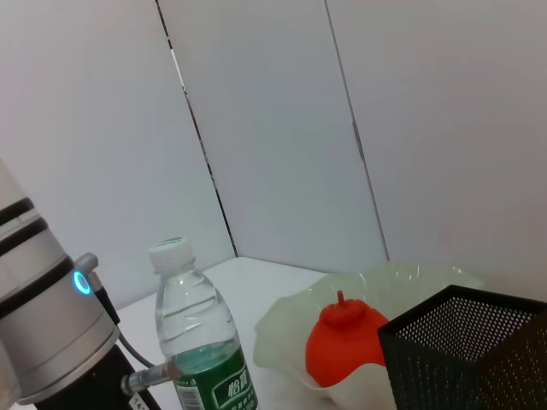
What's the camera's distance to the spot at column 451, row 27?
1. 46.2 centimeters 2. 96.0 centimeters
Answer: 1. 46.2 centimeters
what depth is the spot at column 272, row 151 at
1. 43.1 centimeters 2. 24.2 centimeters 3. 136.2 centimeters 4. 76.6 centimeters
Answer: 4. 76.6 centimeters
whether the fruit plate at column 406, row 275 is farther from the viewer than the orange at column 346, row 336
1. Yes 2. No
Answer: 1. Yes
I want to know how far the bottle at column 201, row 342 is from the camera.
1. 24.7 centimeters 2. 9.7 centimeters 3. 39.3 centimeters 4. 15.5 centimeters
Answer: 3. 39.3 centimeters
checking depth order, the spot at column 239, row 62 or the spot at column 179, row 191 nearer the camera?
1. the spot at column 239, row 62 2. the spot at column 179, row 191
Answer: 1. the spot at column 239, row 62
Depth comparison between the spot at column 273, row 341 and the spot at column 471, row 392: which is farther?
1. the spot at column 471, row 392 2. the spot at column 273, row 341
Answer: 2. the spot at column 273, row 341
